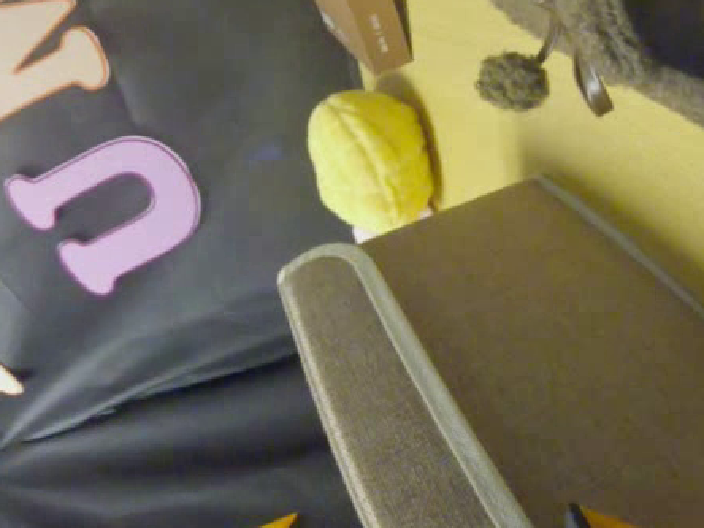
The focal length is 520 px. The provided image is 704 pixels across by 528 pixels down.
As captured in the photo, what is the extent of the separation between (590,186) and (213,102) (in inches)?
26.75

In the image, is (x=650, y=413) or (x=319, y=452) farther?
(x=319, y=452)

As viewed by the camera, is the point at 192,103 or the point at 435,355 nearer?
the point at 435,355

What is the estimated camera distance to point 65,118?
72.2cm

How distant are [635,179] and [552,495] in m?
0.177

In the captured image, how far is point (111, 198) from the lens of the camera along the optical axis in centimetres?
84.5

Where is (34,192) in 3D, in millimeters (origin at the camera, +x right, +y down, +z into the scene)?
(-561, -157, 784)

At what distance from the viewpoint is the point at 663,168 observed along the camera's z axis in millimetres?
204

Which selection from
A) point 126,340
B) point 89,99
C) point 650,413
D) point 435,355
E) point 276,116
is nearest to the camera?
point 650,413

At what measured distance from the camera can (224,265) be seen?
100.5cm

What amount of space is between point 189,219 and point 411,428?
0.834 m

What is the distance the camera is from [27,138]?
0.718 m

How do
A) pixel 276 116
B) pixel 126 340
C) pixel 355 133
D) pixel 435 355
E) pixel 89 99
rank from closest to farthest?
pixel 435 355 < pixel 355 133 < pixel 89 99 < pixel 276 116 < pixel 126 340

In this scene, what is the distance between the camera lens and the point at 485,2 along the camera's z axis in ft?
0.944

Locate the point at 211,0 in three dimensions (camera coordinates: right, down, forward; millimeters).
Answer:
(-226, -455, 672)

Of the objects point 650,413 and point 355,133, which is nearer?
point 650,413

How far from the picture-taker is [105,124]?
75.5 cm

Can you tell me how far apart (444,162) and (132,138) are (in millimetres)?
557

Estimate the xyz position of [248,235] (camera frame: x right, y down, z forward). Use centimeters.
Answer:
(-19.8, -6.4, 97.7)

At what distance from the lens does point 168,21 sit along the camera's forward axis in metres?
0.674

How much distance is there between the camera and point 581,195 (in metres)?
0.284

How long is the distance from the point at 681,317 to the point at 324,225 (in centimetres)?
84.3

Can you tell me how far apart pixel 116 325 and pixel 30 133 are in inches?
19.63
